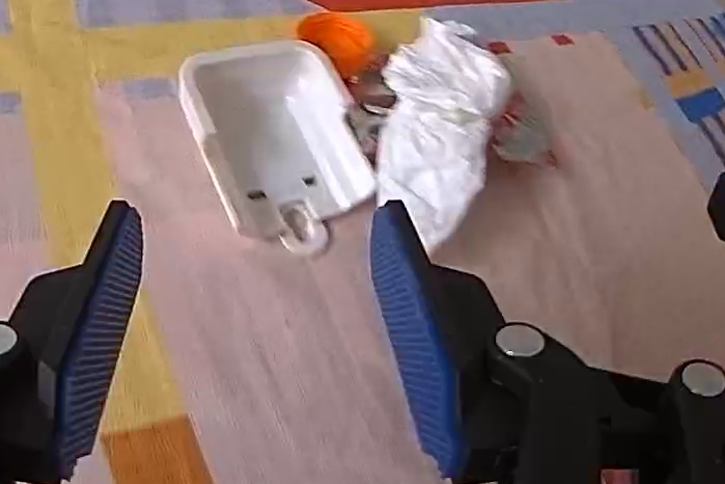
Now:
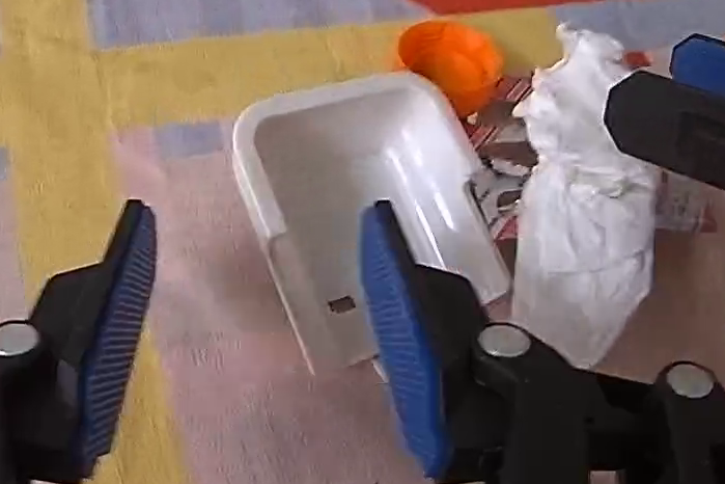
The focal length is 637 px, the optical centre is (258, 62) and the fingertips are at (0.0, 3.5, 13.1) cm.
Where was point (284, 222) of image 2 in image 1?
[216, 130]
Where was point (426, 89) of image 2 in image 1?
[314, 53]
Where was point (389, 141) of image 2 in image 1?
[289, 88]
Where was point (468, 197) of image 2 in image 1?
[345, 125]
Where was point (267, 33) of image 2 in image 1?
[203, 21]
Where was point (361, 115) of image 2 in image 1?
[267, 68]
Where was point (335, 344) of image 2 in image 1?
[253, 222]
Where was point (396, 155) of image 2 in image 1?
[294, 97]
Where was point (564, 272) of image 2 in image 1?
[414, 169]
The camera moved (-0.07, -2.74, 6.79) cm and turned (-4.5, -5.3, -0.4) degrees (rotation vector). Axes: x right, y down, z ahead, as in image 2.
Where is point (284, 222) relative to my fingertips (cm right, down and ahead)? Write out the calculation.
In image 1: (216, 130)
Lens distortion: small
Without the rotation = (216, 130) rotated by (4.5, 5.3, 0.4) degrees = (275, 80)
Shift in y = 80 − 222 = -142 px
Pixels from centre = 80 − 62 = 18 px
Depth = (focal length × move down − pixels from centre × move ahead) ÷ shift = (637 × (-2.74) − 18 × 6.79) ÷ (-142) = (-1745.38 − 122.22) ÷ (-142) = -1867.6 ÷ (-142) = 13.2 cm
Right of the camera = (x − centre x) × depth ÷ focal length = (284 − 258) × 13.2 ÷ 637 = 0.5 cm
Down from the camera = (y − centre y) × depth ÷ focal length = (222 − 62) × 13.2 ÷ 637 = 3.3 cm
From the fingertips = (right, down, depth) − fingertips = (0.5, 3.3, 13.2) − (0.0, 3.5, 13.1) = (0.5, -0.2, 0.1) cm
Between the fingers? yes
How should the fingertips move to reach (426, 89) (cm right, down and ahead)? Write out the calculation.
In image 1: (314, 53)
Lens distortion: small
Without the rotation = (314, 53) rotated by (4.5, 5.3, 0.4) degrees = (375, 3)
Shift in y = 3 − 89 = -86 px
Pixels from centre = 3 − 62 = -59 px
Depth = (focal length × move down − pixels from centre × move ahead) ÷ shift = (637 × (-2.74) − (-59) × 6.79) ÷ (-86) = (-1745.38 − (-400.61)) ÷ (-86) = -1344.77 ÷ (-86) = 15.6 cm
Right of the camera ≈ 4.3 cm
Down from the camera ≈ 0.7 cm
From the fingertips = (right, down, depth) − fingertips = (4.3, 0.7, 15.6) − (0.0, 3.5, 13.1) = (4.3, -2.8, 2.5) cm
Between the fingers? no
